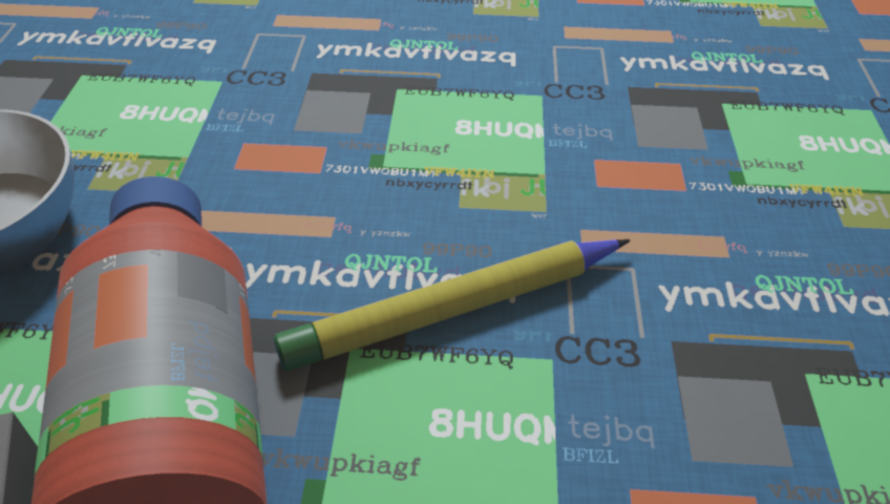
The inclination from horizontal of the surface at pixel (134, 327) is 3°.
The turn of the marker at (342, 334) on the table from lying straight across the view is 23°.
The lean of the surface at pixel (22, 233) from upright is 11°.
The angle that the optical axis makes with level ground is 46°.
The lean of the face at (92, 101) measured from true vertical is 90°.
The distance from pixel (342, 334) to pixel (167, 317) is 6.5cm.
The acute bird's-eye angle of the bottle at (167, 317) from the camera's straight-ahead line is 14°.
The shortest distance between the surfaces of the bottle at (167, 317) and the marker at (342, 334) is 0.9cm.
